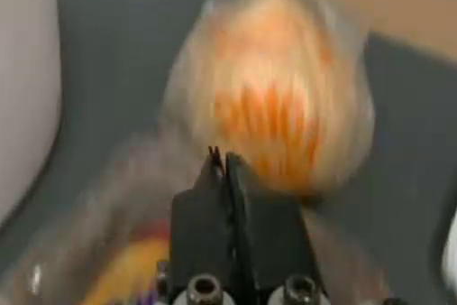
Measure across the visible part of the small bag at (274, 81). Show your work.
True size ≈ 8.5 cm
Edge pixels: (188, 36), (372, 133)
Size in the image = √((372 − 188)² + (133 − 36)²) = 208 px
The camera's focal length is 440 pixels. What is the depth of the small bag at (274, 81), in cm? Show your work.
Distance from the camera = focal length × true size ÷ size in the image = 440 × 8.5 ÷ 208 = 18.0 cm
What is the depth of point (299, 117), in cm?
16.6
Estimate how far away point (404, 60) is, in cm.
25.8
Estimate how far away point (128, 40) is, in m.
0.284
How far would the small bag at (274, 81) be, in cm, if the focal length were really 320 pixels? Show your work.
Distance from the camera = focal length × true size ÷ size in the image = 320 × 8.5 ÷ 208 = 13.1 cm
